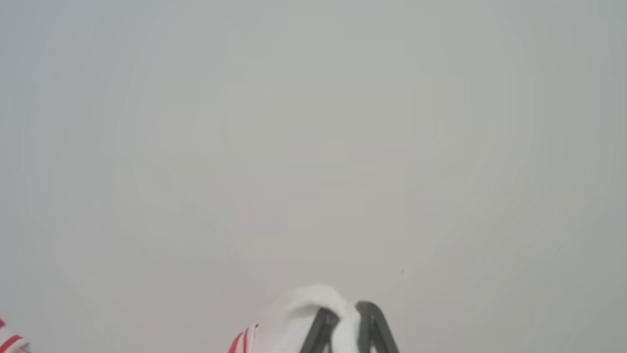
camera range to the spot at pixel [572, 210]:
405 mm
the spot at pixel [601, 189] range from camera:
402 mm
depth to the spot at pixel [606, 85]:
407 mm
